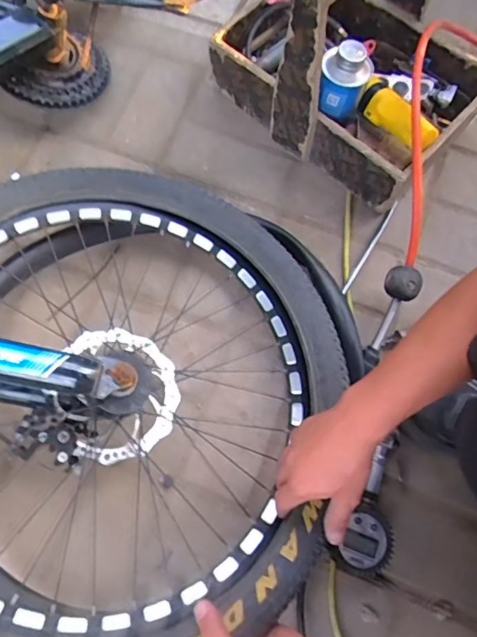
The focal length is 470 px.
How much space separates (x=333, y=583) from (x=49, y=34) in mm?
772

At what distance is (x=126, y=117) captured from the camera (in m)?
0.720

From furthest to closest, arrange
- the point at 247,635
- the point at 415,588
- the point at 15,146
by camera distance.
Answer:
the point at 15,146, the point at 415,588, the point at 247,635

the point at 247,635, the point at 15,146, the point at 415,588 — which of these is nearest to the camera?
the point at 247,635

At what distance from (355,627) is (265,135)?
0.650 m

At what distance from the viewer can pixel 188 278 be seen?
2.164 ft

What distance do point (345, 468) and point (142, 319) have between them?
13.16 inches

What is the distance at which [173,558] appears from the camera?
57.3 centimetres

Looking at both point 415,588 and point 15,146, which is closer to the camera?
point 415,588

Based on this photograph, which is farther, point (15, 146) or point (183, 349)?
point (15, 146)

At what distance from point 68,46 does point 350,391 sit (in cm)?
63.3

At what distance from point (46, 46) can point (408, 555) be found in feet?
2.643

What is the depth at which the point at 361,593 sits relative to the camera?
57.4 cm

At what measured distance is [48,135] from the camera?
0.709 meters

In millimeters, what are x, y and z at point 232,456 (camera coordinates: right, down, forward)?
(-8, 158, 565)

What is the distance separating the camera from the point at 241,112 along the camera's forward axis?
0.718 metres

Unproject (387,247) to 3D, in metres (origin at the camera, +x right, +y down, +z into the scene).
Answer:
(0.212, -0.102, 0.675)

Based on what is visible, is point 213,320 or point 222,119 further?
point 222,119

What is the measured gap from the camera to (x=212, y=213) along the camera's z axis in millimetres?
603

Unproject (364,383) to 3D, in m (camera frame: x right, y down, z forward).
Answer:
(0.116, 0.059, 0.449)

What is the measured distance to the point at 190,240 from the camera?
626 mm

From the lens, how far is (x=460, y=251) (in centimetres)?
67.3

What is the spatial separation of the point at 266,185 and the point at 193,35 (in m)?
0.292
